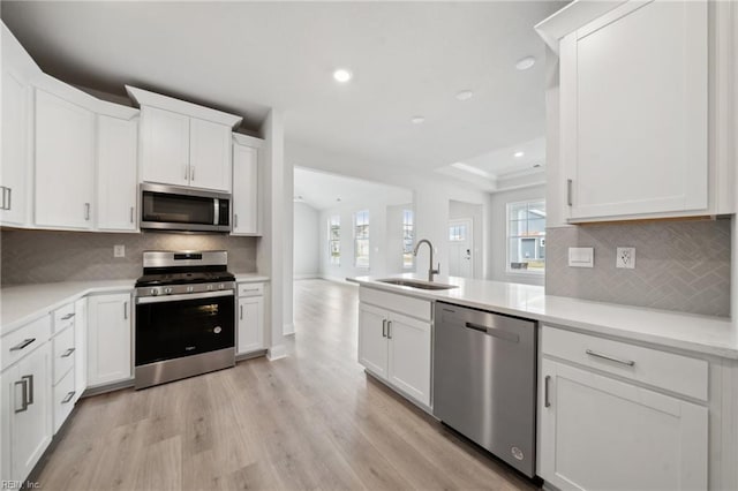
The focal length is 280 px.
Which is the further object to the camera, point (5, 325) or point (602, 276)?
point (602, 276)

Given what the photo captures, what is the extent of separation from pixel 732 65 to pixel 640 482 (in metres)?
1.66

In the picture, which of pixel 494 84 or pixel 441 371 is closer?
pixel 441 371

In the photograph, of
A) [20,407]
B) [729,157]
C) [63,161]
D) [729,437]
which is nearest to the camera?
[729,437]

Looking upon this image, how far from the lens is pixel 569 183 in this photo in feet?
5.00

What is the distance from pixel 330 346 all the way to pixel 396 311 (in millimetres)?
1582

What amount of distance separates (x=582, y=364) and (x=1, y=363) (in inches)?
96.8

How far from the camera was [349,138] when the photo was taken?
395cm

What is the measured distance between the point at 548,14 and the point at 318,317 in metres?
4.55

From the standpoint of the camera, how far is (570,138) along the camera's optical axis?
4.96ft

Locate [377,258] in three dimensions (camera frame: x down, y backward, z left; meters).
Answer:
(0.40, -8.46, -0.26)

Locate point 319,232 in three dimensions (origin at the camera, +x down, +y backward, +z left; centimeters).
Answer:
(-52, -1104, 193)

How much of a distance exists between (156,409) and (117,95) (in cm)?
291

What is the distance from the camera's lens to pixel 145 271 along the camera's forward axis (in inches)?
110

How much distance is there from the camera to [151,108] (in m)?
2.55

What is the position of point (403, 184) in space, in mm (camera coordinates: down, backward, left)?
(-1196, -5531, -672)

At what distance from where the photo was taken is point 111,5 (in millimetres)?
1734

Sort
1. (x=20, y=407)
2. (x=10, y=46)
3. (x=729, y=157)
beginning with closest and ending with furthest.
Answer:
(x=729, y=157) < (x=20, y=407) < (x=10, y=46)

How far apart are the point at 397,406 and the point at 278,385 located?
106 cm

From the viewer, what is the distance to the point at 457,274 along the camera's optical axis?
802 centimetres

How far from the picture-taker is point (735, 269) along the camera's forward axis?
1168 mm

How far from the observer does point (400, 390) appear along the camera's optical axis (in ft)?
7.22
